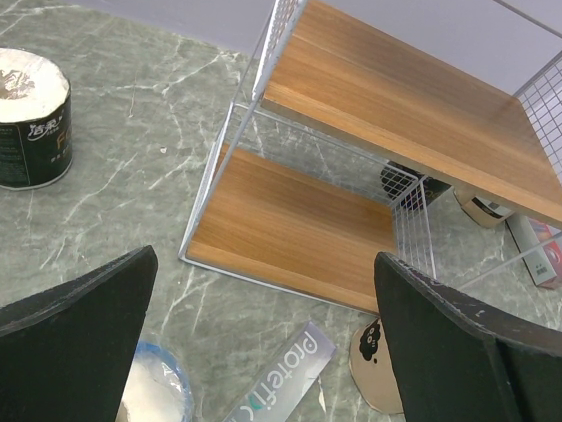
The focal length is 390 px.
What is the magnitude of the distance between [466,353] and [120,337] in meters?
0.095

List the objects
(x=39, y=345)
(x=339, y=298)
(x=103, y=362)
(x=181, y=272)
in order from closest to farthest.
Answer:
(x=39, y=345), (x=103, y=362), (x=181, y=272), (x=339, y=298)

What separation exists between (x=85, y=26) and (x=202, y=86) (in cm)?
19.5

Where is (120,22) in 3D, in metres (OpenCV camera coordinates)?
(-0.260, -0.306, 0.628)

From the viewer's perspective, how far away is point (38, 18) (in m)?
0.559

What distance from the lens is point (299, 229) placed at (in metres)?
0.525

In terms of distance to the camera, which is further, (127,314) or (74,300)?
(127,314)

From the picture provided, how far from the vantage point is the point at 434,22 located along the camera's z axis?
29.01 inches

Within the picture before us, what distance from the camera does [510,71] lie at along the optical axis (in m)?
0.846

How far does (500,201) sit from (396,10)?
1.764ft

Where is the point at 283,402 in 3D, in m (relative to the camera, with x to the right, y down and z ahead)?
(0.002, 0.180, 0.366)

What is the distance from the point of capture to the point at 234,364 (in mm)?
405

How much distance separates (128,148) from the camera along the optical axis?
499 millimetres

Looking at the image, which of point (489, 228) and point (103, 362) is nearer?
point (103, 362)

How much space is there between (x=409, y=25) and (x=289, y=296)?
1.887 feet

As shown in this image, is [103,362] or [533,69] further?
[533,69]

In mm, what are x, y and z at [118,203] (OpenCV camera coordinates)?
(-188, -9, 451)

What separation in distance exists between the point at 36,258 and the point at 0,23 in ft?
1.189

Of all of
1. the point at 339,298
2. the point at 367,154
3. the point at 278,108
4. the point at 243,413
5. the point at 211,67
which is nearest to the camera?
the point at 278,108

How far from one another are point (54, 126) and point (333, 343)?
15.00 inches

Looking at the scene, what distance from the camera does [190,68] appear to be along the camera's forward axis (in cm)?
63.5

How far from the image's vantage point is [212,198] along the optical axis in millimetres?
494

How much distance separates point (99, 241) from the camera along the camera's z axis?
417 millimetres
